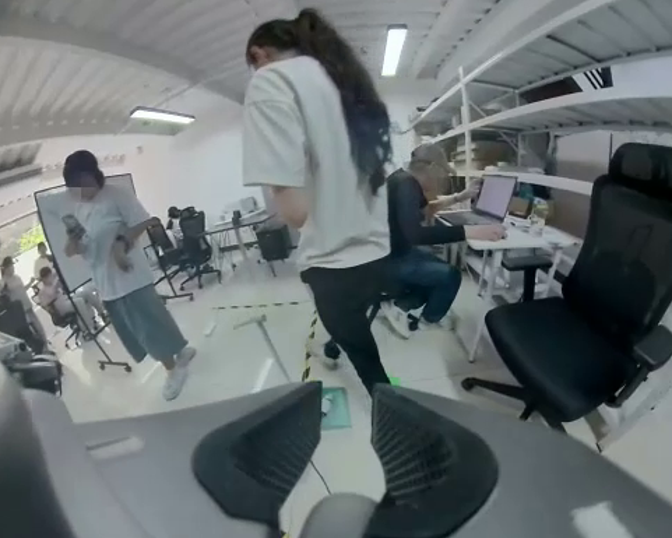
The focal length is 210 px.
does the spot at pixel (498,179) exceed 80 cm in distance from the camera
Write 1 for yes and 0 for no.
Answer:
1
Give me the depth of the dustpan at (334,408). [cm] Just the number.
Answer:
97.6
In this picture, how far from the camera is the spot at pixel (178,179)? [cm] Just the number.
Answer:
361.1
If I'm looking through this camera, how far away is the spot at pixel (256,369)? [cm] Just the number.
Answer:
133.8
